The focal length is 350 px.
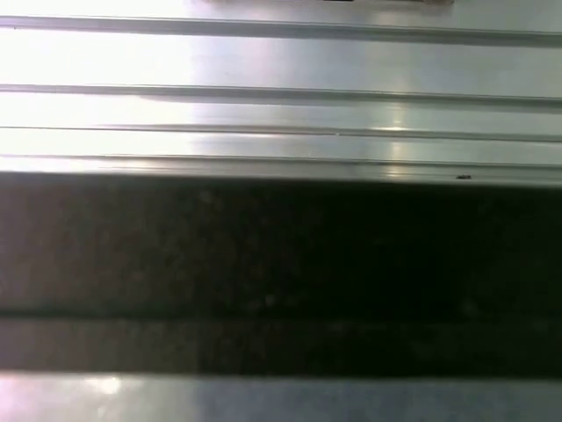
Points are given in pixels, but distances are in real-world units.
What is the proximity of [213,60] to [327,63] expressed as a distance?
2.58 inches

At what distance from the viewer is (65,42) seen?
0.20 meters

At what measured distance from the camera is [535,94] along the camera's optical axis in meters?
0.21

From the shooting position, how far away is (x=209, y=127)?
0.20 meters

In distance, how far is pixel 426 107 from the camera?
8.07 inches

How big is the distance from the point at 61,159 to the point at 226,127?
97mm

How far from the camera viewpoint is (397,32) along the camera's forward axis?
0.20m

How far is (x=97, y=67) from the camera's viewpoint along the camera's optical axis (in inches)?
7.81

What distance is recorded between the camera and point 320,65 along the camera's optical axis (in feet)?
0.66

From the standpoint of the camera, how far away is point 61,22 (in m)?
0.20

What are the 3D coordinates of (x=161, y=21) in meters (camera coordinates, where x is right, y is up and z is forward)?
(-0.068, 0.111, 0.199)

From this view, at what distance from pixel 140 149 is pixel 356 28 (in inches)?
5.68

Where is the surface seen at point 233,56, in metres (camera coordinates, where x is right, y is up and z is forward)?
(-0.027, 0.091, 0.200)

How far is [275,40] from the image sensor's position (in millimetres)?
201

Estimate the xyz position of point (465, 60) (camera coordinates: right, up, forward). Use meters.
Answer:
(0.111, 0.092, 0.205)

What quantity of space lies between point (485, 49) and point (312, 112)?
0.11 meters

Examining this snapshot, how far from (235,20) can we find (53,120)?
0.393ft

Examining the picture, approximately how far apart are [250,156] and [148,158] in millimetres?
59
